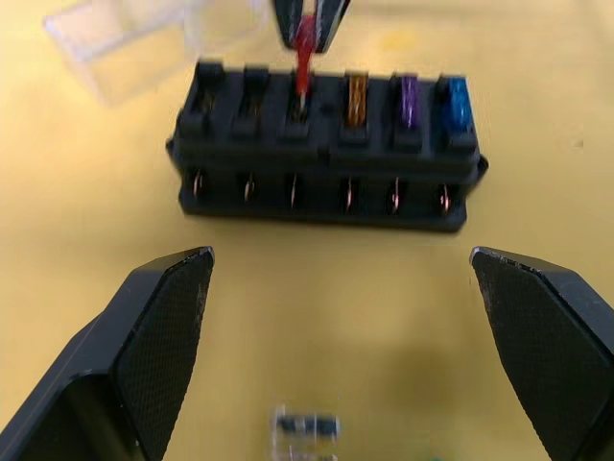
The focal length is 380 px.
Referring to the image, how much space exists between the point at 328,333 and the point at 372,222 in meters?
0.04

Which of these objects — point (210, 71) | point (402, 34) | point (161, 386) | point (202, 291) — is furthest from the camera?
point (402, 34)

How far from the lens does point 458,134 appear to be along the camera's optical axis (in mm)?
111

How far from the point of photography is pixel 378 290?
0.390 ft

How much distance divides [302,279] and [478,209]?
0.221 ft

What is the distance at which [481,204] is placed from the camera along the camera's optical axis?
0.444 ft

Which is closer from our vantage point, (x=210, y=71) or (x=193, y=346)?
(x=193, y=346)

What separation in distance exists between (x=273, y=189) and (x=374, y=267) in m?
0.04

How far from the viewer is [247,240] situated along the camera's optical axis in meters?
0.13

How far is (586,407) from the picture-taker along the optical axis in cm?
6.1

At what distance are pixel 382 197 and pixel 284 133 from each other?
0.124 feet

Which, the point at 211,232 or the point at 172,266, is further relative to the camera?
the point at 211,232

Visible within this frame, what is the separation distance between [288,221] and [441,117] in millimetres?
60

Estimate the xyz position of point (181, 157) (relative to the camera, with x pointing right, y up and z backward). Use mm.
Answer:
(-39, 22, -119)

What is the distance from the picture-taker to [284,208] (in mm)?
128

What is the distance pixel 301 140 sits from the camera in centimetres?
11.3

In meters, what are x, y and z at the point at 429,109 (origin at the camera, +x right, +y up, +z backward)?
(0.040, 0.038, -0.121)

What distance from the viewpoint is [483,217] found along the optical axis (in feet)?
0.43

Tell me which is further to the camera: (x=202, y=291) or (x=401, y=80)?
(x=401, y=80)

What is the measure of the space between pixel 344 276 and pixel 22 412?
0.09 m

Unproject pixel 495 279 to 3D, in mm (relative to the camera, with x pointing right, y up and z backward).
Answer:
(45, -12, -89)

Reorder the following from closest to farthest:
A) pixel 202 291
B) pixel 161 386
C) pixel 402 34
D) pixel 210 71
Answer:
pixel 161 386 → pixel 202 291 → pixel 210 71 → pixel 402 34

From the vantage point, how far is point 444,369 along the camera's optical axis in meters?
0.10
